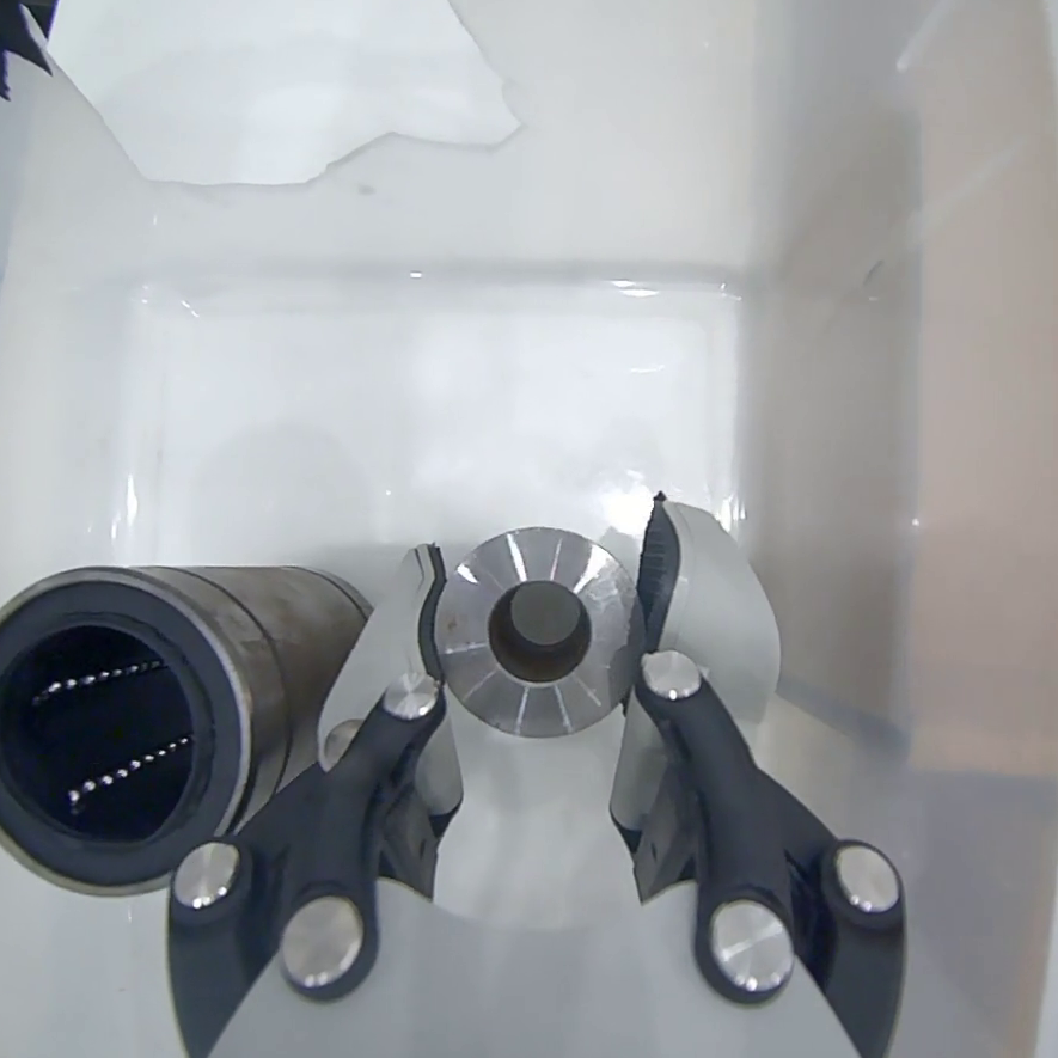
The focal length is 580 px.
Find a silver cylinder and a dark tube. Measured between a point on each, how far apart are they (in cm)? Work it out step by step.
Silver cylinder: at (537, 634), depth ≈ 10.7 cm
Dark tube: at (114, 720), depth ≈ 10.9 cm
Offset in the image plane ≈ 8.5 cm
Depth offset = 10.9 - 10.7 = 0.2 cm
Total distance = √(offset in the image plane² + depth offset²) = √(8.5² + 0.2²) = 8.5 cm
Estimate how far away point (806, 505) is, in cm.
12.8
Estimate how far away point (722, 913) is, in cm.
5.7
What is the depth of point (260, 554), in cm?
15.6
